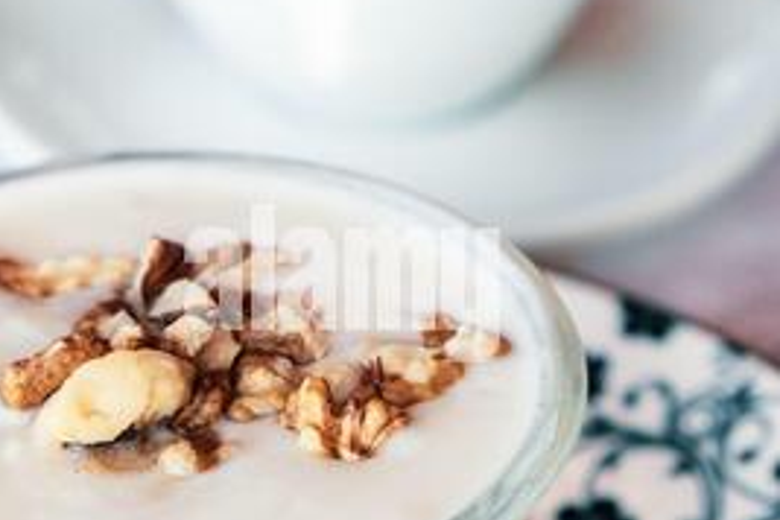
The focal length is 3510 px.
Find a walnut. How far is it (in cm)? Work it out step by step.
Position in the image: (115, 398)
Edges: (36, 427), (191, 369)
Size in pixels = sqrt((191 - 36)^2 + (427 - 369)^2) = 165 px
Real size: about 1.9 cm
Distance = focal length * real size / size in pixels = 3510 * 1.9 / 165 = 40.4 cm
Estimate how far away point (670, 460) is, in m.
0.490
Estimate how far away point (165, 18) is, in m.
0.615
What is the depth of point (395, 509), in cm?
39.4
